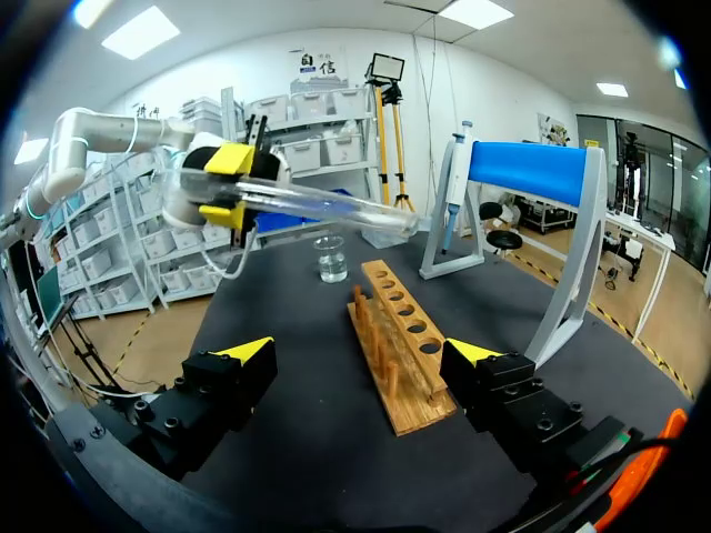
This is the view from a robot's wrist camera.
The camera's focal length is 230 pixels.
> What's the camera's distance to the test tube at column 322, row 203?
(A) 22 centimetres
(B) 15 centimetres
(B)
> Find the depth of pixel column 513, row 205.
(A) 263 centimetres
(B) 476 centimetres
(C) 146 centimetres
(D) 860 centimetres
(A)
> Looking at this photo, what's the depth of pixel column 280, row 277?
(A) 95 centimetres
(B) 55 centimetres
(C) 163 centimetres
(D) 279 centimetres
(B)
